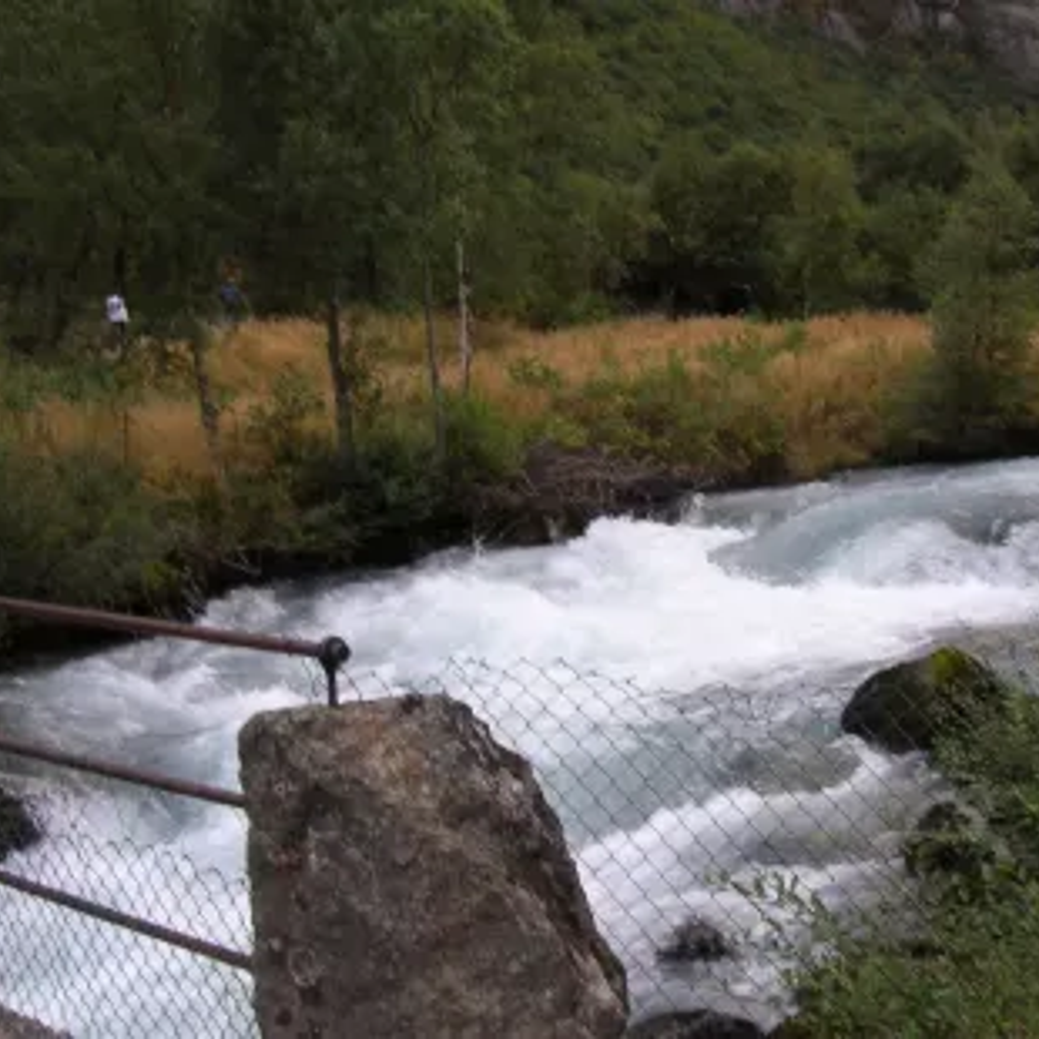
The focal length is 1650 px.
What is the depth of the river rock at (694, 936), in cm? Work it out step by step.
Edges: (655, 951), (732, 946)
Actual size ≈ 36.2 cm
Apparent size = √((732 - 655)² + (951 - 946)²) = 77 px
Depth = focal length × actual size / apparent size = 1650 × 36.2 / 77 = 775.7 cm
